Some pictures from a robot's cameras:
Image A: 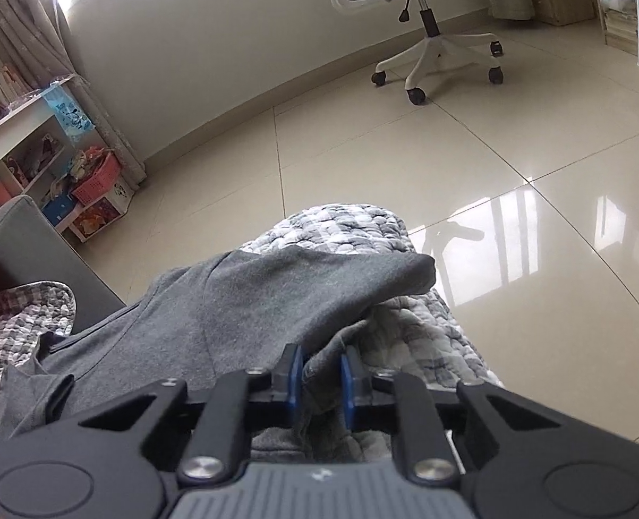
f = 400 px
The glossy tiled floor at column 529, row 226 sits 74.0 cm from the camera.
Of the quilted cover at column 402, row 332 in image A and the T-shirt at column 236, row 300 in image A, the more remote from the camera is the T-shirt.
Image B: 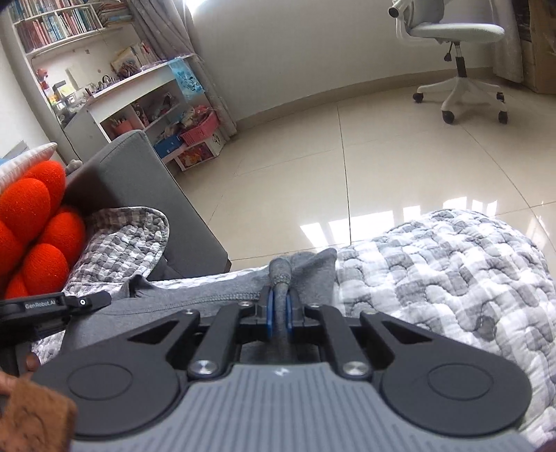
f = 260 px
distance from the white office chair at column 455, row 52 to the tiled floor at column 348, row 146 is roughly 83.1 cm
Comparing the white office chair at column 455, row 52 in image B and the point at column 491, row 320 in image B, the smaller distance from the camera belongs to the point at column 491, row 320 in image B.
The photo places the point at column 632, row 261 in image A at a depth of 56.6 cm.
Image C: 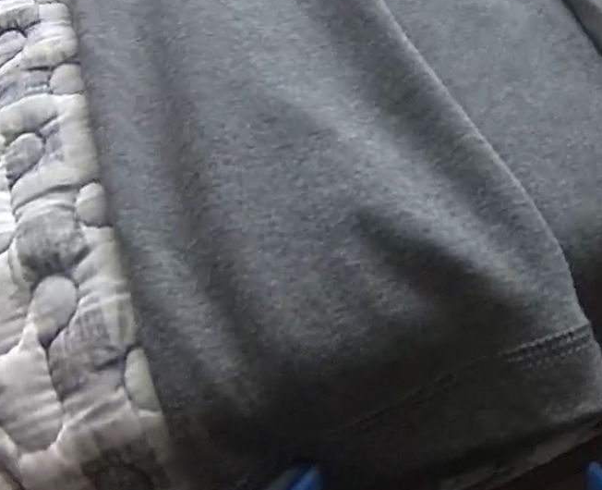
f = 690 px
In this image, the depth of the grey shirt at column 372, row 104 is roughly 18.6 cm.
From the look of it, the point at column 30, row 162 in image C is 18.2 cm from the camera.
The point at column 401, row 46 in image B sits 126.1 cm from the camera.
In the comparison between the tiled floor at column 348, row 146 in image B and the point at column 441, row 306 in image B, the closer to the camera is the point at column 441, row 306 in image B.
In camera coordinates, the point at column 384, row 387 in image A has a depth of 9.5 cm.
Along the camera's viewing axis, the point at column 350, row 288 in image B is 16.0 cm out.
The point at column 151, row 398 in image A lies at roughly 8.0 cm from the camera.
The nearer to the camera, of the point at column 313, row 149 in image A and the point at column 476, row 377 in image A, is the point at column 476, row 377 in image A.
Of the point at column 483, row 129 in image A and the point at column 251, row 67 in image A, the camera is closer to the point at column 483, row 129 in image A.
